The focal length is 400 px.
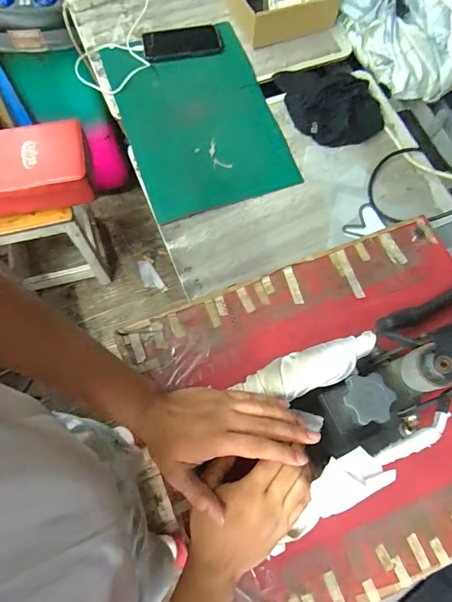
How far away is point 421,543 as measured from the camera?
0.427m

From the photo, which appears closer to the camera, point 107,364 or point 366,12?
point 107,364

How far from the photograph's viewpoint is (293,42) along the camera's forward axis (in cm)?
92.4

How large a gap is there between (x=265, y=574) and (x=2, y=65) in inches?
52.51

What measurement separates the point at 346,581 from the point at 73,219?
3.444 feet

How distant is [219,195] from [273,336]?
0.387m

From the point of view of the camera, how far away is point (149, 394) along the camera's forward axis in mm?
410

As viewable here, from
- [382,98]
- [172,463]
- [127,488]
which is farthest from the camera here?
[382,98]

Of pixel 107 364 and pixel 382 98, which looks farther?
pixel 382 98

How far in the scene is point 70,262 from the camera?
5.277 feet

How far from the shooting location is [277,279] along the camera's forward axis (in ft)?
1.773

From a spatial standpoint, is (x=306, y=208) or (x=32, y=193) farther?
(x=32, y=193)

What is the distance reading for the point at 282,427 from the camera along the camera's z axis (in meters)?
0.383

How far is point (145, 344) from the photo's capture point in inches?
20.19

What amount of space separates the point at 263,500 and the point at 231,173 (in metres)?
0.624

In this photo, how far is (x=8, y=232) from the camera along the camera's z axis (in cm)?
111.0

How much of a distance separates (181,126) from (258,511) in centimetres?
73.5

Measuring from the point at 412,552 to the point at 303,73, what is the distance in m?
0.886

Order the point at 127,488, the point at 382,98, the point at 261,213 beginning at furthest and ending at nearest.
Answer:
the point at 382,98 > the point at 261,213 > the point at 127,488

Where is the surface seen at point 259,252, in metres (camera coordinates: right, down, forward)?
(0.064, -0.088, 0.744)

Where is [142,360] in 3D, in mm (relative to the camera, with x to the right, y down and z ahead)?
(-103, 77, 506)

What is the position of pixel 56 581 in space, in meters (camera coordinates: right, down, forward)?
(-0.119, 0.199, 0.277)

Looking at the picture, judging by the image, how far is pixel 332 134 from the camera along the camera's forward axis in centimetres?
81.2
